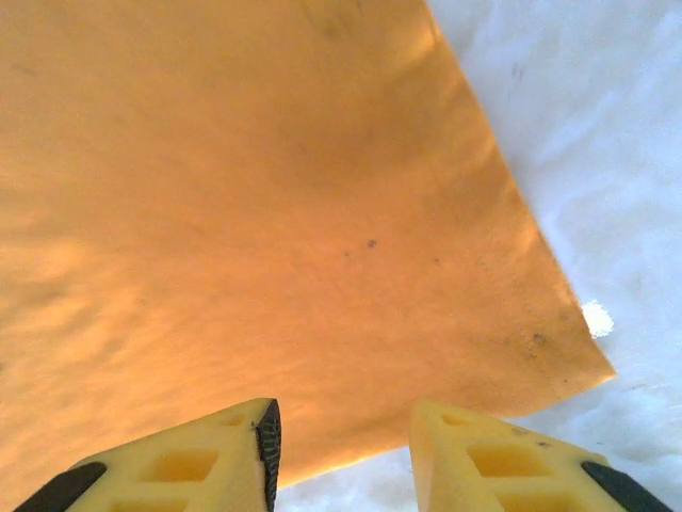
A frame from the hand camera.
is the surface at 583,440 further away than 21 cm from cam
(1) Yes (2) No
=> 2
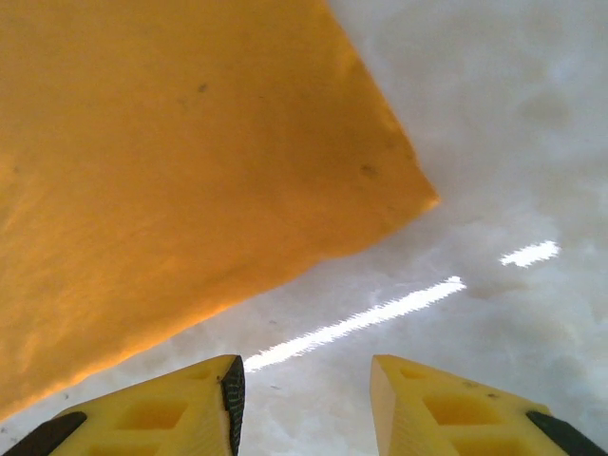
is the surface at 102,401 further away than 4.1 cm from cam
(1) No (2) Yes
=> 2
